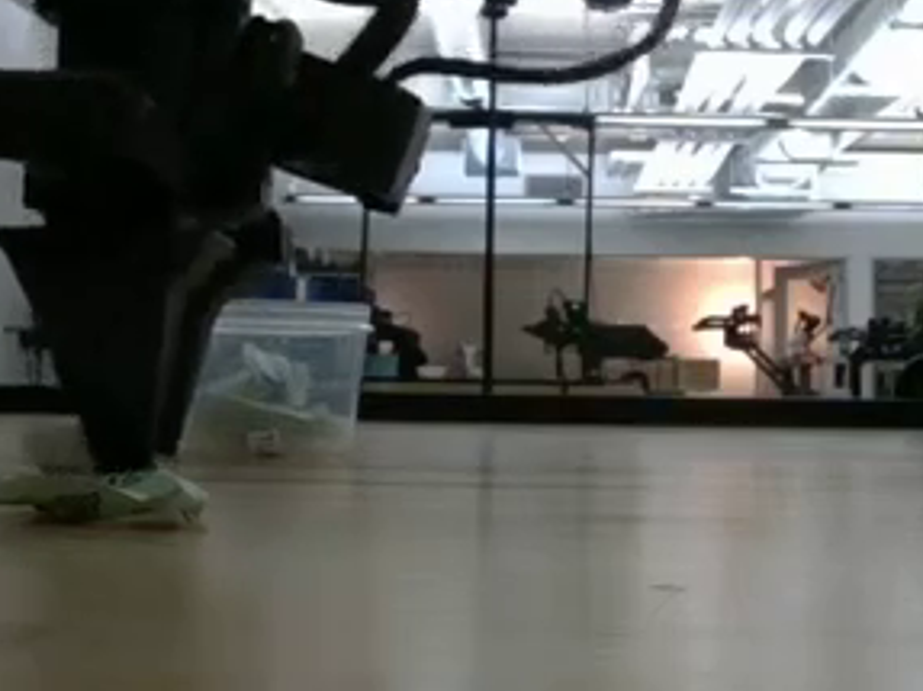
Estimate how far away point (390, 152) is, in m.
0.307
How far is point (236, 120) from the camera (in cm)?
30.4
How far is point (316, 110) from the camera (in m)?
0.303
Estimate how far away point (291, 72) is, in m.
0.305
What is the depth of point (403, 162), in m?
0.320
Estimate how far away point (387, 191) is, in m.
0.312
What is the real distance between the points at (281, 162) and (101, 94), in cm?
9.2
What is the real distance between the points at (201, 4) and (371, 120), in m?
0.061
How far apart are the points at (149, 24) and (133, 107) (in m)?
0.079
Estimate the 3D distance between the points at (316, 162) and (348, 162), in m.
0.009
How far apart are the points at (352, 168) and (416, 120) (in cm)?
2.7
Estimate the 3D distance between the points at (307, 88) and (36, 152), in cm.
9.0
